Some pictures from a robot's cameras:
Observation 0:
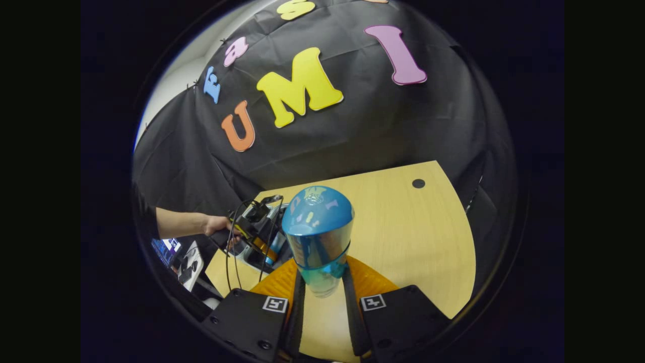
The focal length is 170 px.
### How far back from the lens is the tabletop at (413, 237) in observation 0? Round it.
Depth: 0.34 metres.

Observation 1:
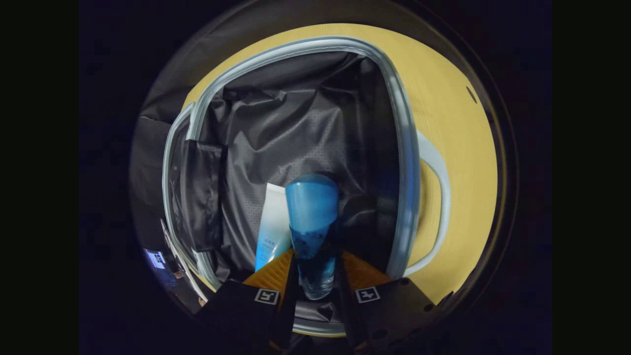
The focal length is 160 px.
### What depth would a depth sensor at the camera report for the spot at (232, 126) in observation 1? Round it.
0.20 metres from the camera.

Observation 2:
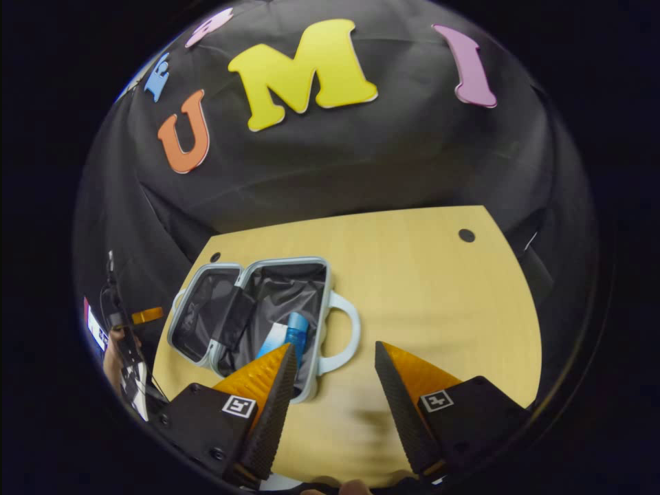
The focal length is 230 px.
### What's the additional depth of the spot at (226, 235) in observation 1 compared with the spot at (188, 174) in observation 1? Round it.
The spot at (226, 235) in observation 1 is 0.04 metres farther back.

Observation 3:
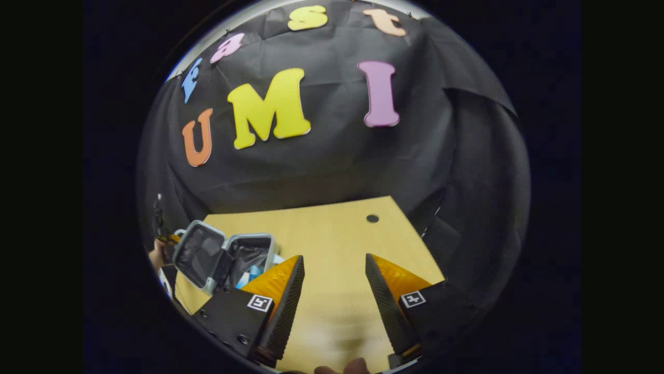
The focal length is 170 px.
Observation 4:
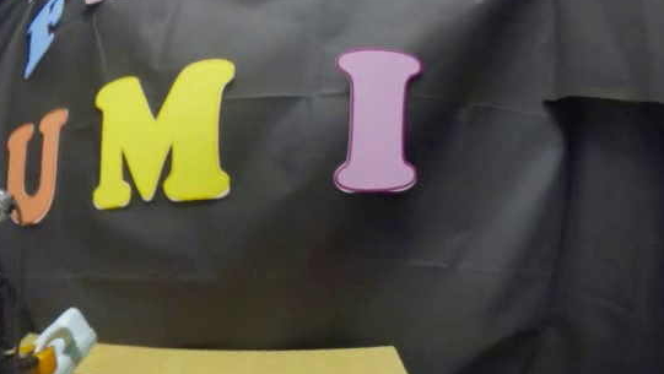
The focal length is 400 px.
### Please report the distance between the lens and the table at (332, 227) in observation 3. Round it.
Depth: 0.58 metres.

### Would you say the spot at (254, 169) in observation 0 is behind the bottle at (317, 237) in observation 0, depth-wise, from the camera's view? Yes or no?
yes

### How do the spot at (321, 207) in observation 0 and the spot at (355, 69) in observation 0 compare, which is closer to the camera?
I'd say the spot at (321, 207) in observation 0.

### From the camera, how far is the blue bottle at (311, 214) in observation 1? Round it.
I'd say 0.11 metres.

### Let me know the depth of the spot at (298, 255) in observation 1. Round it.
Somewhere near 0.12 metres.

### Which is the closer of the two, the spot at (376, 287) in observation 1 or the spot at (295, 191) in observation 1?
Closer: the spot at (376, 287) in observation 1

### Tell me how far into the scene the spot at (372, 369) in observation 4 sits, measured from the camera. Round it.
Around 0.64 metres.

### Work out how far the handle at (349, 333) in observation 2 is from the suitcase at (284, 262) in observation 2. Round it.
Around 0.23 metres, point to point.

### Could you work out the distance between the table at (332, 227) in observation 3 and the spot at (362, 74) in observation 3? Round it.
0.66 metres or so.

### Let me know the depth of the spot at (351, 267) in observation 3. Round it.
About 0.42 metres from the camera.

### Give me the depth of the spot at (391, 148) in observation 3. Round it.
Estimated at 0.60 metres.

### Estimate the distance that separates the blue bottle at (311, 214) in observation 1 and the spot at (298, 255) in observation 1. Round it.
They're about 0.05 metres apart.

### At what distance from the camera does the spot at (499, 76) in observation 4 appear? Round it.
Maybe 0.74 metres.

